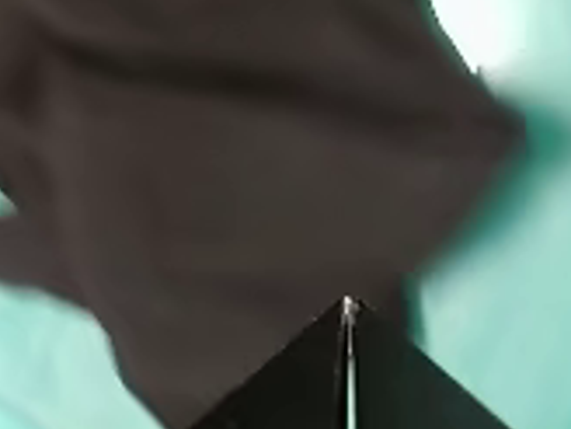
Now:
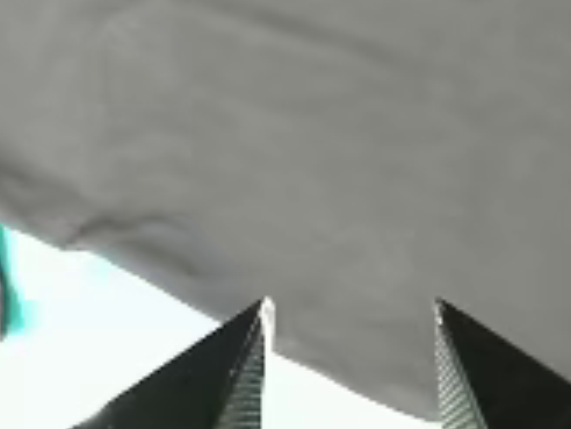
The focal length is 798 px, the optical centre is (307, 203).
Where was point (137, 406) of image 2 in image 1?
on the gripper
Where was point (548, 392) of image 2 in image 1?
on the gripper
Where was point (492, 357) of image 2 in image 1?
on the gripper
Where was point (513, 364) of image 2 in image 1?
on the gripper
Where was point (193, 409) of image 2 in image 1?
on the gripper
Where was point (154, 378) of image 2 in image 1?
on the gripper
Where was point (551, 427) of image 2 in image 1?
on the gripper
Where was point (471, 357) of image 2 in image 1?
on the gripper
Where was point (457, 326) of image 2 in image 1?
on the gripper
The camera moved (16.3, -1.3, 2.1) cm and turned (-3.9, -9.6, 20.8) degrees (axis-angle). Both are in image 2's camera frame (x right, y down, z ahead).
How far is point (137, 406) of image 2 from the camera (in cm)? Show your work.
In image 1: it moves with the camera, so can't triangulate
Depth by eye ~ 11.7 cm
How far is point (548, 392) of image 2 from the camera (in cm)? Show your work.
In image 1: it moves with the camera, so can't triangulate
Depth by eye ~ 12.2 cm
